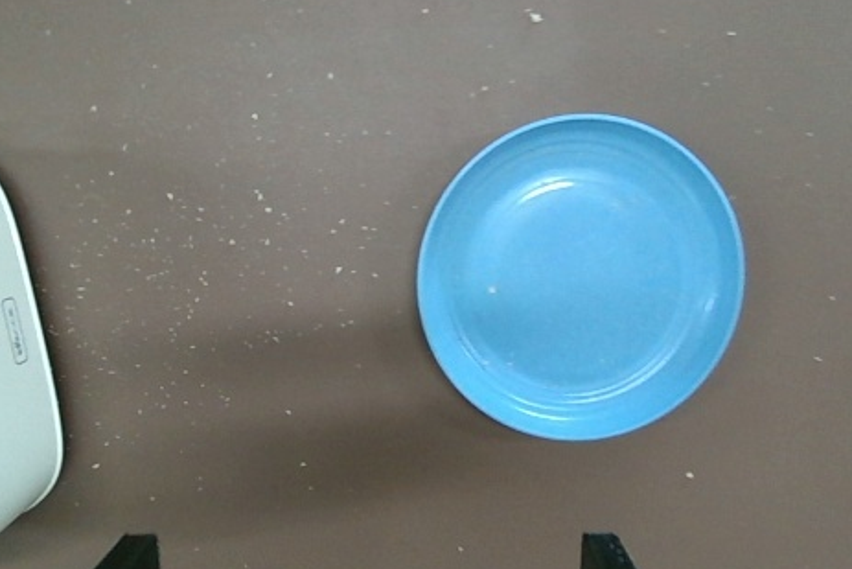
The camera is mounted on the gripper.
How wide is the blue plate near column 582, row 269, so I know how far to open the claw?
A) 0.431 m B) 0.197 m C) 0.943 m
B) 0.197 m
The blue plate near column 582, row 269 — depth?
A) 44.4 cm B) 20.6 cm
A) 44.4 cm
